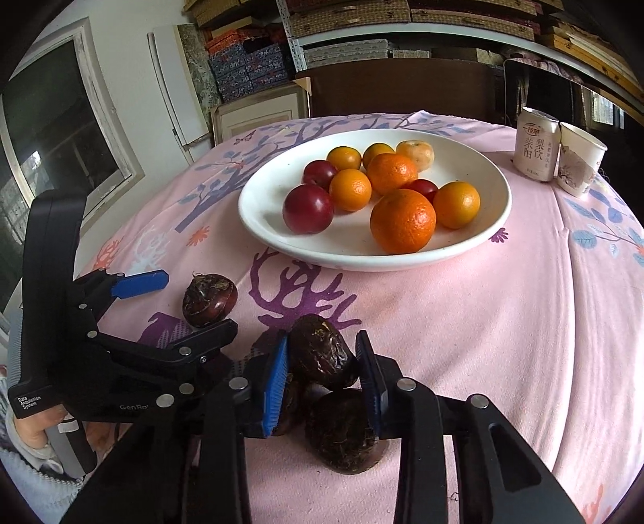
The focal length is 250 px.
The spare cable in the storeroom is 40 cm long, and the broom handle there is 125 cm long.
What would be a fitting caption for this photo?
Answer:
Robot gripper reaching over a table of fruit
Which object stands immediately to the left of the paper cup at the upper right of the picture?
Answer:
A drink can
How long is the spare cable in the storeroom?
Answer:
40 cm
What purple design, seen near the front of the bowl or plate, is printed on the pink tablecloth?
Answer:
Branching antlers
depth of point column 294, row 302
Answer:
Approx. 170 millimeters.
